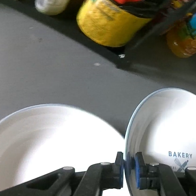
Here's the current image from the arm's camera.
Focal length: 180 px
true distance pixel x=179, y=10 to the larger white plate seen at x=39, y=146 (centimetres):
22.8
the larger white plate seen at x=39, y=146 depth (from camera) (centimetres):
20.3
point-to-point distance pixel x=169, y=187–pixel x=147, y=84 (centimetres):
25.8
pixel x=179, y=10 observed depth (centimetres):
16.2
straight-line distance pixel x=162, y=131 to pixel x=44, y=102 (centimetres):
15.5
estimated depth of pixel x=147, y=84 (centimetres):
30.9
